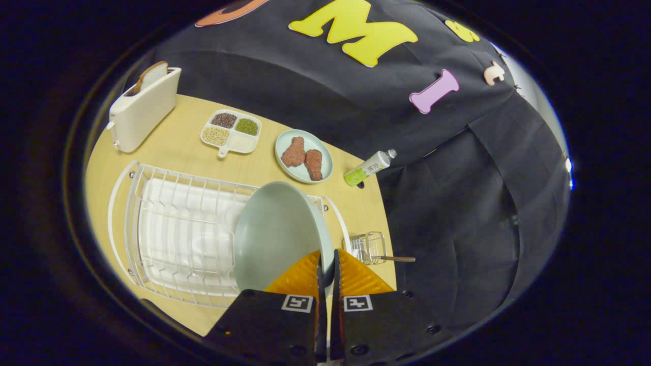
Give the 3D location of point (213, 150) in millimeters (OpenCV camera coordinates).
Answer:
(-288, -104, 321)

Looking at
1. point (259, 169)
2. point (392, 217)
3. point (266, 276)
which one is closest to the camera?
point (266, 276)

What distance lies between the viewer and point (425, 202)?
2.712 feet

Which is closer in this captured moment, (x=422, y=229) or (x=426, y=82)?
(x=426, y=82)

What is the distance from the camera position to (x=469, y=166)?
0.645 metres

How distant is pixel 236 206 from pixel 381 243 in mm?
512

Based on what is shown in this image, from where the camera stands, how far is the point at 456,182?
70.2cm

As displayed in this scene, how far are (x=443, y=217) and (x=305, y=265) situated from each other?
2.960 ft

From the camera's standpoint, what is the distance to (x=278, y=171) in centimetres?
43.6

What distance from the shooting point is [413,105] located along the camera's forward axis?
0.557m

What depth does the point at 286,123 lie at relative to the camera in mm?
595

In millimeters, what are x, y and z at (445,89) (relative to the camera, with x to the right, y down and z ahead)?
(515, -497, 448)

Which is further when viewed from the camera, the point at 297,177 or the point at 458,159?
the point at 458,159

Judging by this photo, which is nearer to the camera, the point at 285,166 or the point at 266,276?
the point at 266,276

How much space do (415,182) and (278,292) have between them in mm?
996

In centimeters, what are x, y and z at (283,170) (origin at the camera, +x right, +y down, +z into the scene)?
(-13.1, -5.5, 44.6)

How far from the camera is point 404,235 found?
87.9cm

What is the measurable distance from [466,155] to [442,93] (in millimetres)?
424

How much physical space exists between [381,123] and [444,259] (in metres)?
0.885

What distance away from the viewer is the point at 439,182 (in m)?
0.781

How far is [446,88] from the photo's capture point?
442 mm

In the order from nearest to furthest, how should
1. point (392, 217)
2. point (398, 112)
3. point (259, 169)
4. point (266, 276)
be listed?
1. point (266, 276)
2. point (259, 169)
3. point (398, 112)
4. point (392, 217)

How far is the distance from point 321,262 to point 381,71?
2.102 ft
